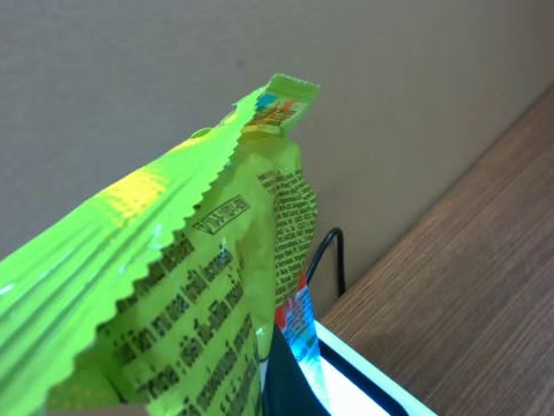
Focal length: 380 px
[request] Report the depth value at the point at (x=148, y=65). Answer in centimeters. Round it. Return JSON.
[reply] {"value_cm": 20}
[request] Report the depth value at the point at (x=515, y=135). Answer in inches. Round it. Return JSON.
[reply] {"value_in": 16}
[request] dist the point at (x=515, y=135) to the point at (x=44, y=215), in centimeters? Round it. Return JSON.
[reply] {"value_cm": 45}
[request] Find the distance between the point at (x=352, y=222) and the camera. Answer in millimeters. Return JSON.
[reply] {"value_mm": 327}
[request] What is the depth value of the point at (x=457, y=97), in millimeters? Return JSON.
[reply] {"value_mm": 380}
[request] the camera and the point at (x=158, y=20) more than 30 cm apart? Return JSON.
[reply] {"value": false}
